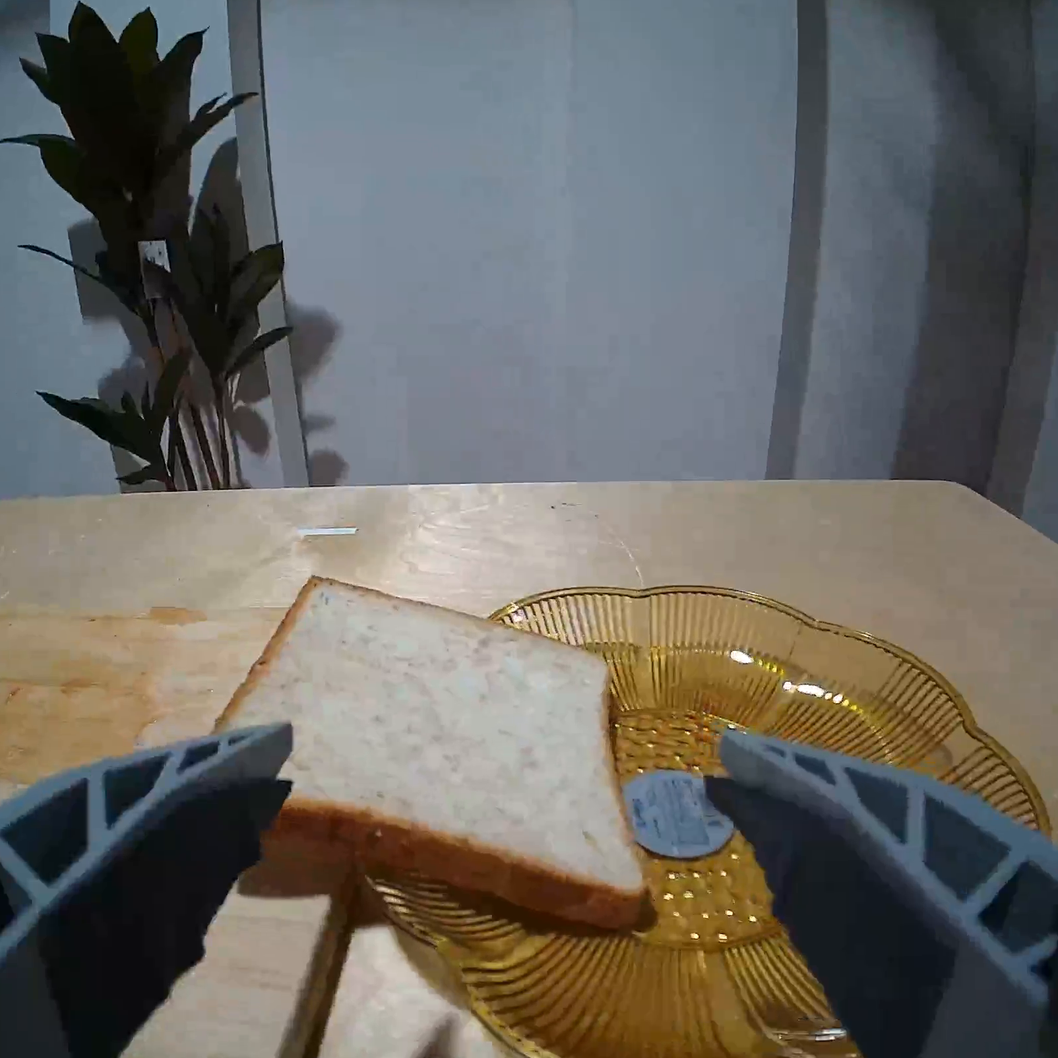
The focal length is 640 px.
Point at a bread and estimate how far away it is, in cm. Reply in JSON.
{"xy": [451, 753], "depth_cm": 19.9}
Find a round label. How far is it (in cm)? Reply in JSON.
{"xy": [674, 822], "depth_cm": 21.4}
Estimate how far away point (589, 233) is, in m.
1.46
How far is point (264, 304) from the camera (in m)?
1.66
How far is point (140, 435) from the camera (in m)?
1.43
